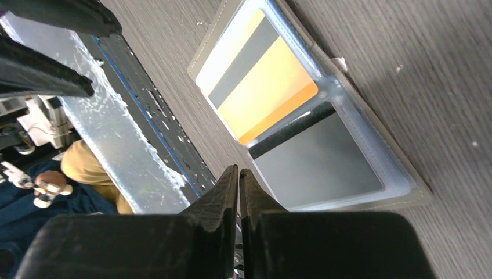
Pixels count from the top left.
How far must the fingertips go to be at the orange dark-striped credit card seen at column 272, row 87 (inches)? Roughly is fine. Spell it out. Two inches
